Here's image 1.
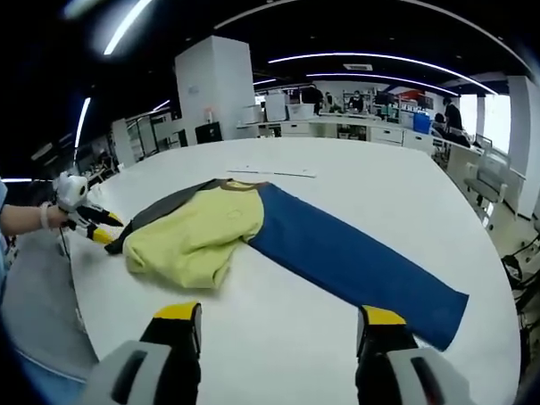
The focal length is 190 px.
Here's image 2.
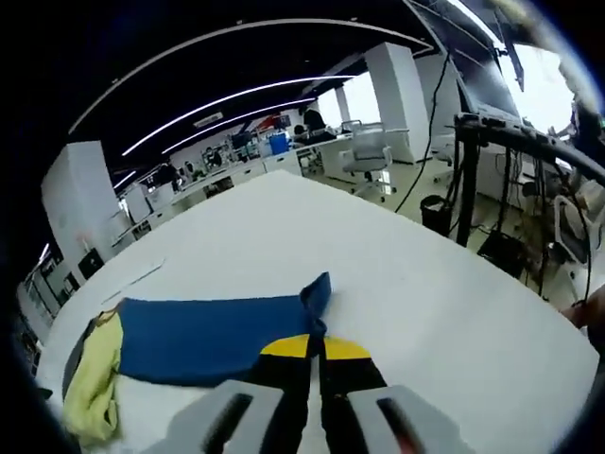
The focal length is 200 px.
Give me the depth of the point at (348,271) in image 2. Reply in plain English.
Looks like 206 millimetres.
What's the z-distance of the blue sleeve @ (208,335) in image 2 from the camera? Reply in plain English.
It's roughly 168 millimetres from the lens.
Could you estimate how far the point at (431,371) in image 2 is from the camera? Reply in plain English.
95 millimetres from the camera.
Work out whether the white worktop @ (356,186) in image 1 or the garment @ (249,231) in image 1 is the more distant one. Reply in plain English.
That would be the white worktop.
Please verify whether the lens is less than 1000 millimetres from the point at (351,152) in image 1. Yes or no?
yes
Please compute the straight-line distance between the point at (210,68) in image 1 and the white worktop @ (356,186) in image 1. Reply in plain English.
Estimated: 3087 millimetres.
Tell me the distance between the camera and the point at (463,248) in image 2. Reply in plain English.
About 178 millimetres.
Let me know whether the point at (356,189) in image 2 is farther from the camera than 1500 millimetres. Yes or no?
yes
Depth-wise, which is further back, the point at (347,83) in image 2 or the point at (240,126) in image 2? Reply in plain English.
The point at (240,126) in image 2 is farther.
